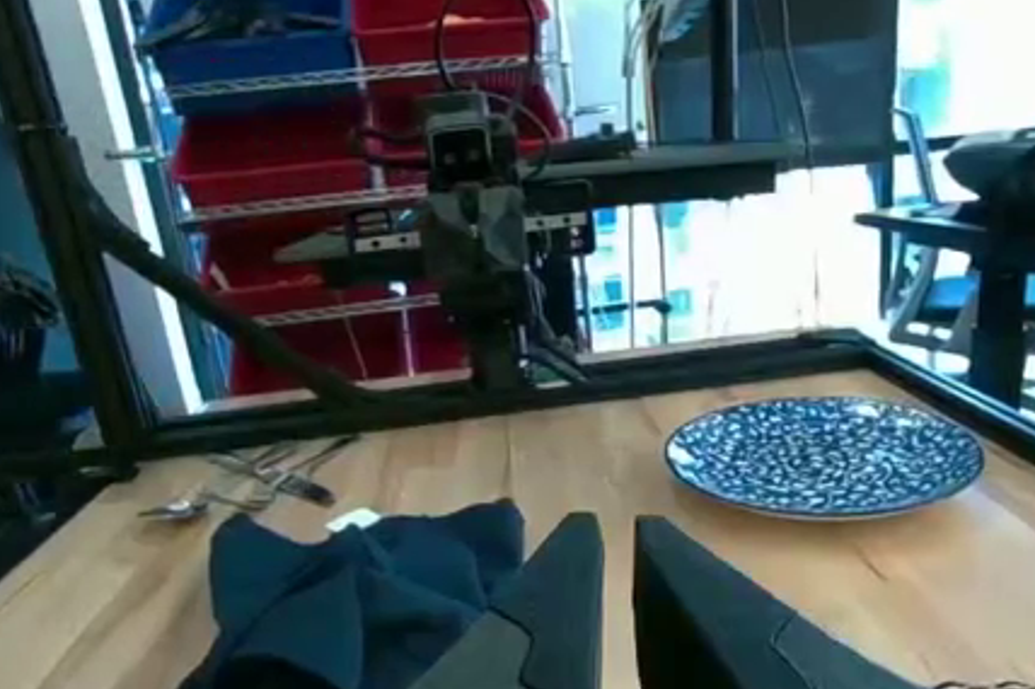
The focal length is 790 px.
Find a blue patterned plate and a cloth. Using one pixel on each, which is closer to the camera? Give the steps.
Blue patterned plate: at (818, 460), depth ≈ 56.6 cm
Cloth: at (347, 610), depth ≈ 33.1 cm
Depths: 33.1 < 56.6
Answer: cloth
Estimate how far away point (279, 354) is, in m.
0.73
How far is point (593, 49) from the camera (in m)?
2.72
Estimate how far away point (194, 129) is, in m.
2.54
